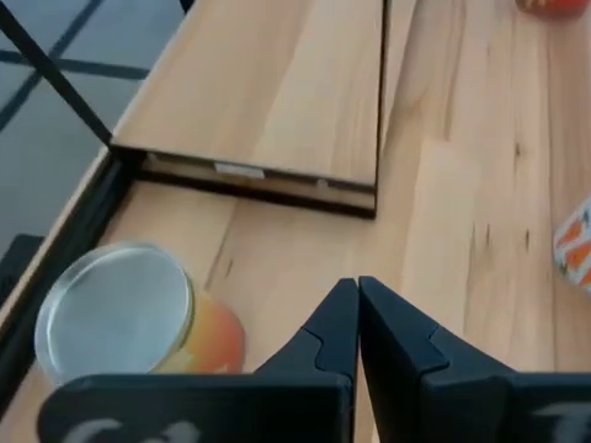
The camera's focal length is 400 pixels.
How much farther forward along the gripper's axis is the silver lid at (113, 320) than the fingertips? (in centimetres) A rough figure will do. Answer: approx. 6 centimetres
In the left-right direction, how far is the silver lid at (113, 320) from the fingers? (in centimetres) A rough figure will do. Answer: left: 10 centimetres
